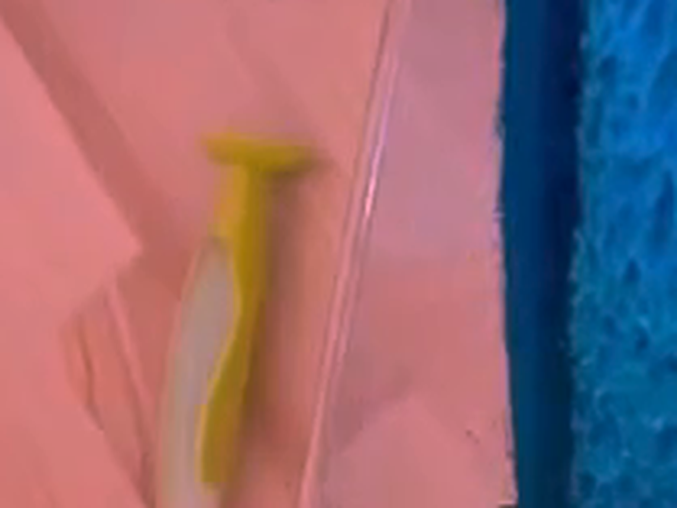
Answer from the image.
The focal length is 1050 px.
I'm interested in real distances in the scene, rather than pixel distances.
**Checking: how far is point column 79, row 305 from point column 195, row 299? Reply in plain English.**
~6.1 cm

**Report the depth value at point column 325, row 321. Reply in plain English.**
It's roughly 28.6 cm from the lens.

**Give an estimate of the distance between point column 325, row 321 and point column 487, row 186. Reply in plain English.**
5.8 cm

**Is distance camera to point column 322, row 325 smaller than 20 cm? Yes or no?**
No.

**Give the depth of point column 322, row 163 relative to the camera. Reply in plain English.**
Approximately 28.7 cm.

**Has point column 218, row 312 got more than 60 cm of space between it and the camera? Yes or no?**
No.

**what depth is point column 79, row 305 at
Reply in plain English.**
Estimated at 32.6 cm.

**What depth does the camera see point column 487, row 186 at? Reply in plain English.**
26.4 cm or so.

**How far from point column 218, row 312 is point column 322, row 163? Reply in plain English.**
Best guess: 4.8 cm.

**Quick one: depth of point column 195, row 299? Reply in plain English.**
The camera is 28.0 cm from point column 195, row 299.

